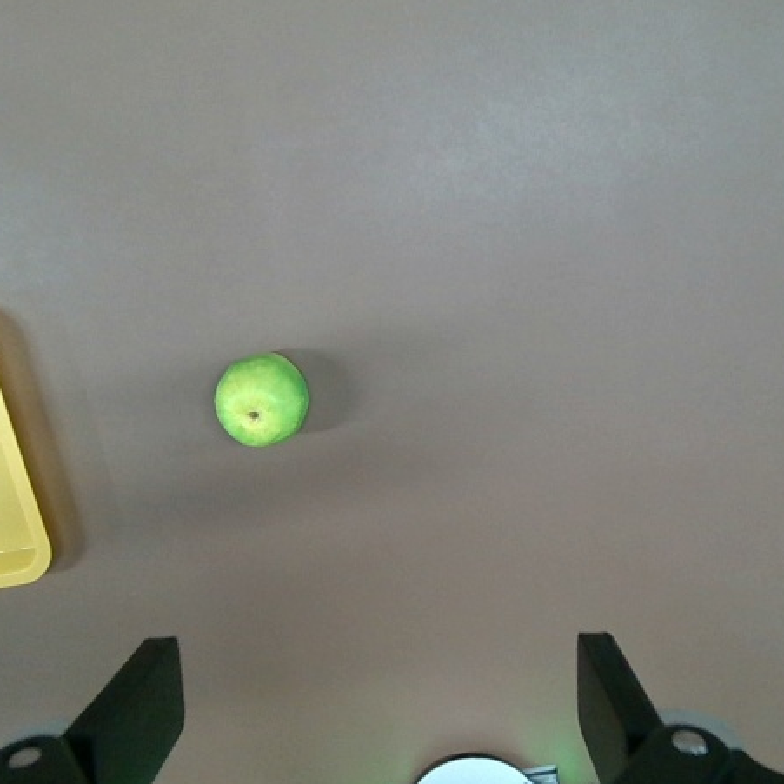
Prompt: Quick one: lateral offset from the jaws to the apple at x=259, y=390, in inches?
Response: 4.7 in left

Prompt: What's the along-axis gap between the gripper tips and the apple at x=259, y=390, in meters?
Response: 0.394 m

